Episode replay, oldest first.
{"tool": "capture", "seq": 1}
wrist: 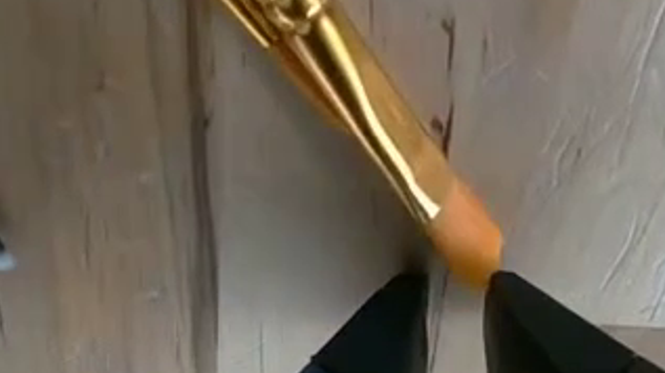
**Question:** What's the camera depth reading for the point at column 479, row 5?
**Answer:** roughly 7.5 cm

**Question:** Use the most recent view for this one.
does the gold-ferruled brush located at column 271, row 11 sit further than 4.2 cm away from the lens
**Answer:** yep

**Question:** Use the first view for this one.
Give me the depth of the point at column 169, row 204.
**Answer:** roughly 8.9 cm

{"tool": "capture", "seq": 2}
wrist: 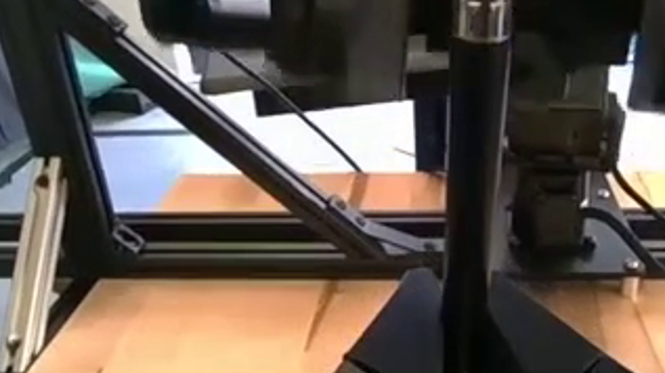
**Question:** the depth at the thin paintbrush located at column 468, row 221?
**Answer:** roughly 8.5 cm

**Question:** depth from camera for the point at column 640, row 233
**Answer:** roughly 50.8 cm

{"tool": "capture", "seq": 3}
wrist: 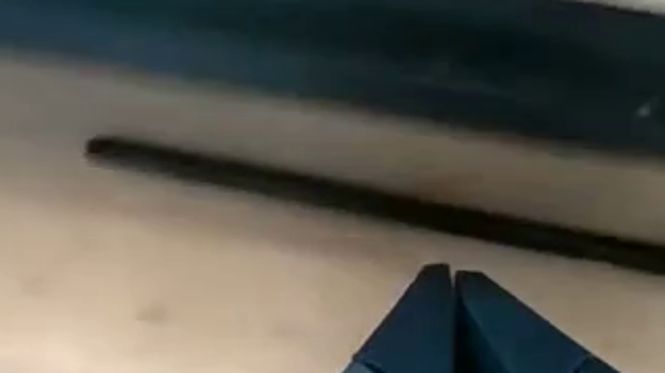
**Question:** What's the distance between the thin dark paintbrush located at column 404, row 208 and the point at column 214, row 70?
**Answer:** roughly 3.4 cm

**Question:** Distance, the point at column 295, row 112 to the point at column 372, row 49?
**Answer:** roughly 1.8 cm

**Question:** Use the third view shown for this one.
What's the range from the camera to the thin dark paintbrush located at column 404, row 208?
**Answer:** roughly 10.1 cm

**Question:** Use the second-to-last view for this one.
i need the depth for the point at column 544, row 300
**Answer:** roughly 47.9 cm

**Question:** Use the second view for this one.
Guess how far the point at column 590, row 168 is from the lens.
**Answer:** roughly 45.4 cm

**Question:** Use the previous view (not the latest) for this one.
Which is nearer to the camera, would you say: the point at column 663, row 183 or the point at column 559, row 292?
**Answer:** the point at column 559, row 292

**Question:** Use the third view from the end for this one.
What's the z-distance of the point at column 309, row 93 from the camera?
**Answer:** roughly 7.9 cm

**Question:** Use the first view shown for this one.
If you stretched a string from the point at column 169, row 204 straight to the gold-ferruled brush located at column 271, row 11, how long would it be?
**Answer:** roughly 3.0 cm

